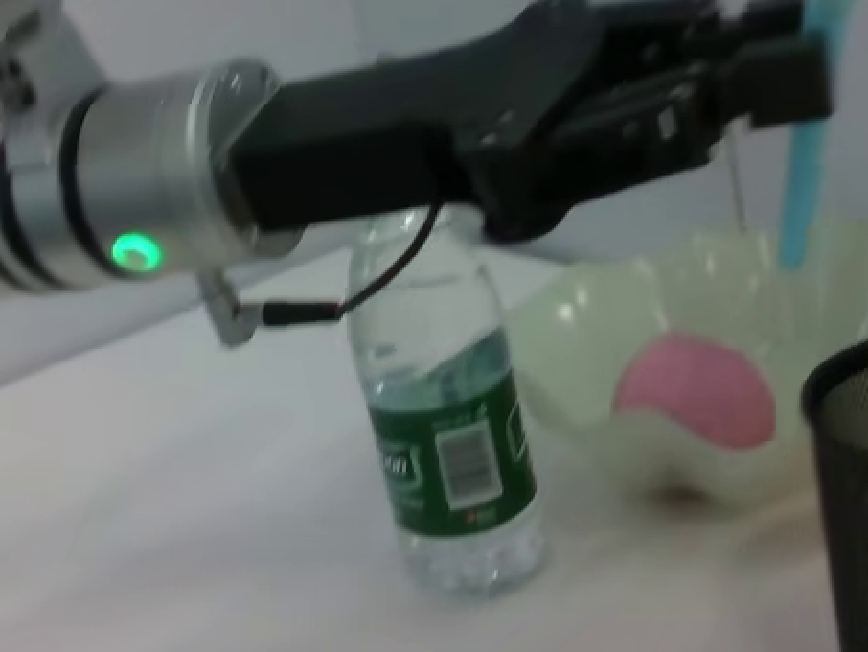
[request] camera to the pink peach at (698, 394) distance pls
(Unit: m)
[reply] 0.464m.
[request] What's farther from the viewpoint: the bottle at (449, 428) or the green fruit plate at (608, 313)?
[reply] The green fruit plate.
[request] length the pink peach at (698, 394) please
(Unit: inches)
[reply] 2.4in.
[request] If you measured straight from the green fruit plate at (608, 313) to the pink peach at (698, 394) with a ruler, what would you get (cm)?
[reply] 13.5cm.
